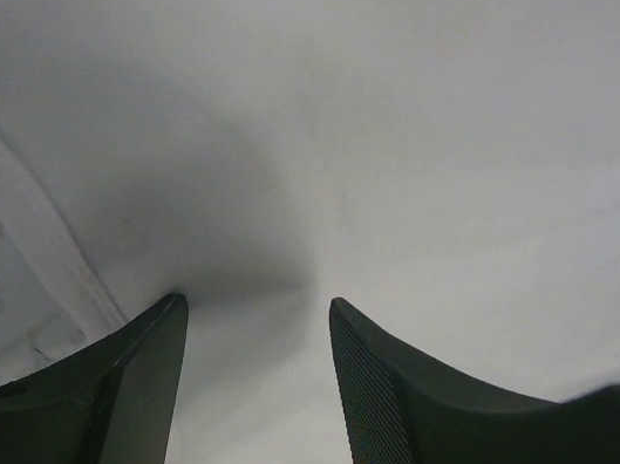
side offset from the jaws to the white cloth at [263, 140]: 0.3 cm to the right
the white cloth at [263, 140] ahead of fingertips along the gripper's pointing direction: 2.3 cm
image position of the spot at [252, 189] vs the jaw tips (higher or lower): higher
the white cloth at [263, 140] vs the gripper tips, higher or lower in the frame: higher
